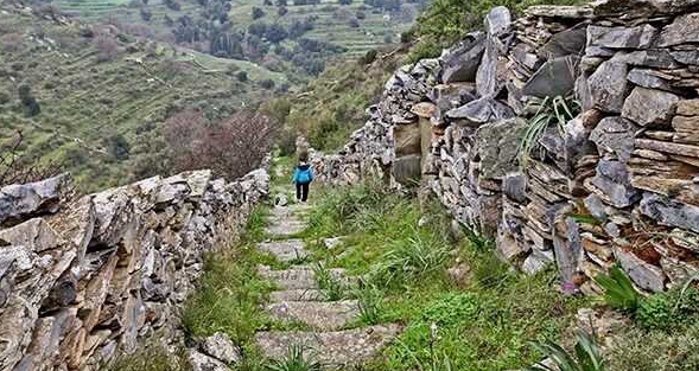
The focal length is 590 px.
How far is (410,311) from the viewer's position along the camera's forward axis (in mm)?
5360

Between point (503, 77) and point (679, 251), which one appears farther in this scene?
point (503, 77)

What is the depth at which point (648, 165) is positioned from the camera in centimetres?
373

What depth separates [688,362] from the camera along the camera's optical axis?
2.95 meters

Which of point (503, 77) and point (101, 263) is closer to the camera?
point (101, 263)

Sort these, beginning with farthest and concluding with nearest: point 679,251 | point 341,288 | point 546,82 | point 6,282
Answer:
point 341,288 → point 546,82 → point 679,251 → point 6,282

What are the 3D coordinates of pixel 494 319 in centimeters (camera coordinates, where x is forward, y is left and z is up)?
(471, -115, -106)

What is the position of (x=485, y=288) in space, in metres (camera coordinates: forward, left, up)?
(5.28, -1.21, -0.92)

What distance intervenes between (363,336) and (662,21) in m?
3.23

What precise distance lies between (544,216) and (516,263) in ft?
2.11

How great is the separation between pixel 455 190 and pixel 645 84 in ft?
11.2

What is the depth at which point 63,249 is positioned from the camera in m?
2.87

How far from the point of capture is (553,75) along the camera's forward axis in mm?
5054

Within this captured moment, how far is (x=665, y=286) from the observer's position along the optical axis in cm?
359

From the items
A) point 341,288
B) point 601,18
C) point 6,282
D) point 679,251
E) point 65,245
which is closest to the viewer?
point 6,282

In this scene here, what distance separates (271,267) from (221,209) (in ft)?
3.43

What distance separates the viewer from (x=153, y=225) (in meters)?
4.71

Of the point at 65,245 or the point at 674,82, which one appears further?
the point at 674,82

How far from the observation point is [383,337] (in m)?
4.98

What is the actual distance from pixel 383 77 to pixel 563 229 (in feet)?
77.1

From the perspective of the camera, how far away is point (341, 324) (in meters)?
5.43

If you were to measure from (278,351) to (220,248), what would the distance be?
8.83 feet

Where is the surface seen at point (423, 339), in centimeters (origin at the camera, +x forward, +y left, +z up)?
(480, -59, -125)
